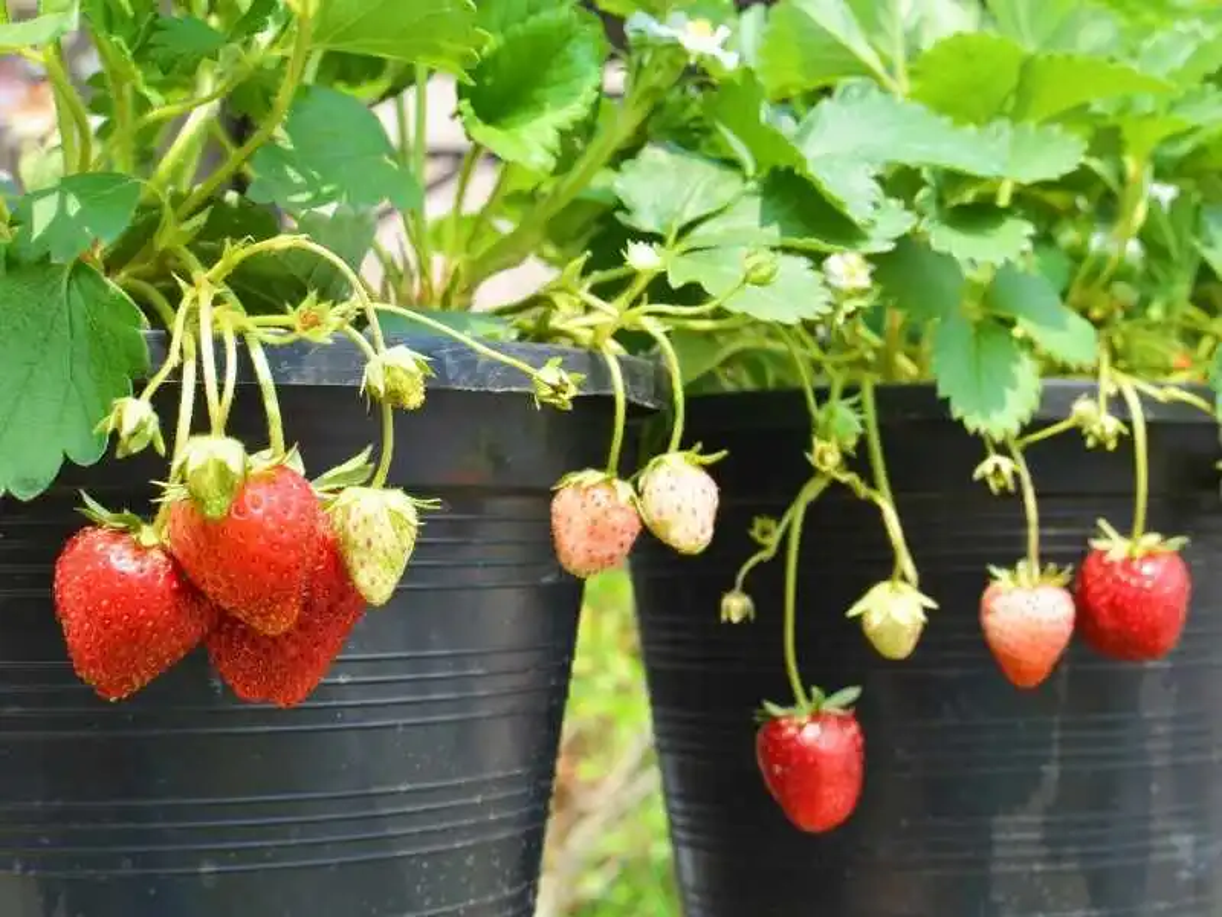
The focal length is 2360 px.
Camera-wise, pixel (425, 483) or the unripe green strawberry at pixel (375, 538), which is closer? The unripe green strawberry at pixel (375, 538), it seems.
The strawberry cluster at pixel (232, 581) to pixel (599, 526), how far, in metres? About 0.096 metres, straight-line.
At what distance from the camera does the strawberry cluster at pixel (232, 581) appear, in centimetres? Close to 45.6 centimetres.
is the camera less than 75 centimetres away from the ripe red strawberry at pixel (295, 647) yes
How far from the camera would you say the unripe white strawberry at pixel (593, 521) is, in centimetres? Roughly 52.0 centimetres.
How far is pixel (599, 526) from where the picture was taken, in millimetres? 520 millimetres, roughly.
